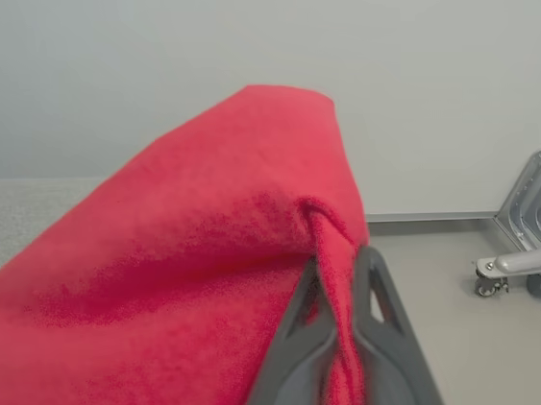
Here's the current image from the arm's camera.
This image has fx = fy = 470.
Q1. Looking at this photo, is pixel (x=458, y=273) or pixel (x=368, y=69) farther from where the picture was taken?
(A) pixel (x=368, y=69) (B) pixel (x=458, y=273)
A1. B

Q2. Pixel (x=515, y=323) or pixel (x=116, y=32): which one is nearer the camera?
(A) pixel (x=116, y=32) (B) pixel (x=515, y=323)
A2. A

Q3. Checking: how far is pixel (x=368, y=69) from pixel (x=356, y=130)?
(A) 14 mm (B) 50 mm (C) 96 mm (D) 26 mm
A3. C

Q4. how far away is pixel (x=515, y=152) from the camera in this shot
(A) 801 mm (B) 1396 mm
A4. A

